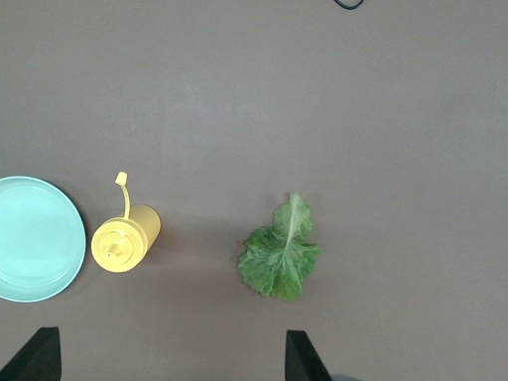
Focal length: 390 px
(1) How far past the fingertips, in the pointing direction, is the yellow squeeze bottle at (125,237)?
A. 278 mm B. 139 mm C. 553 mm D. 70 mm
Solution: A. 278 mm
(2) left or right of the gripper, the lettuce leaf at (277,258)?
A. left B. right
Solution: B. right
(3) Are you pointing at the yellow squeeze bottle at (125,237) closely enough that the miss is under 30 mm?
A. Yes B. No
Solution: B. No
